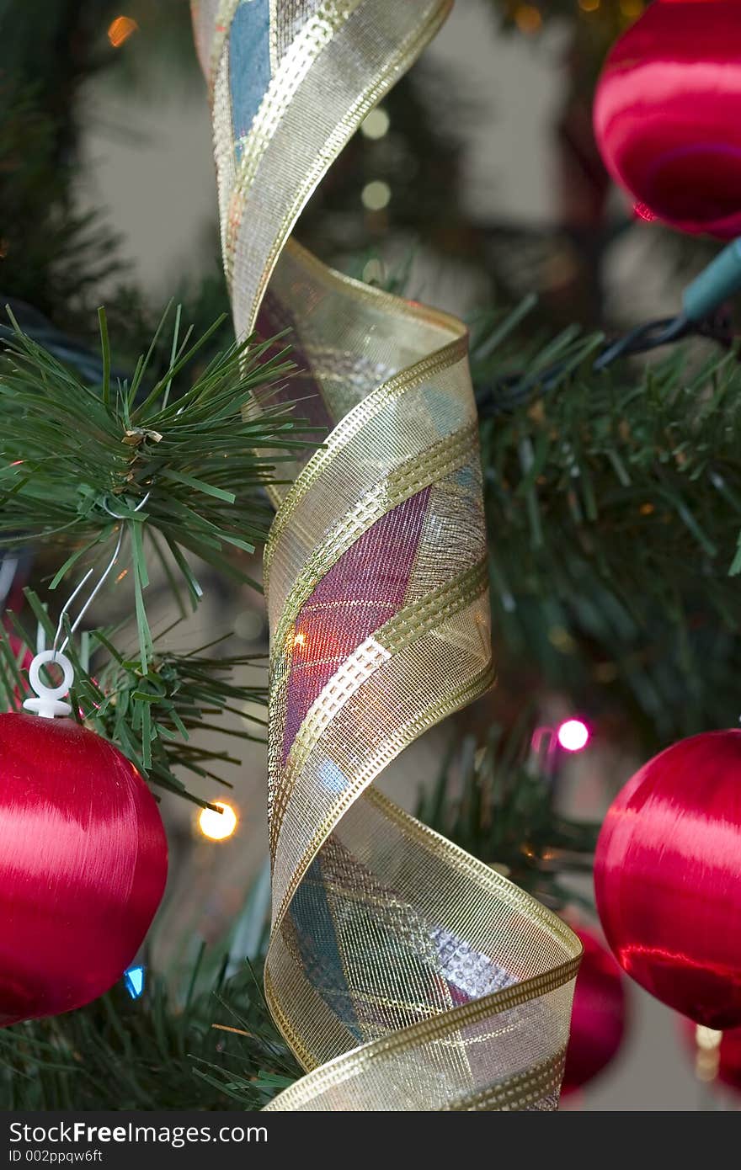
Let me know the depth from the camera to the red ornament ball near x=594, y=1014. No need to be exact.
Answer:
About 0.68 metres from the camera.
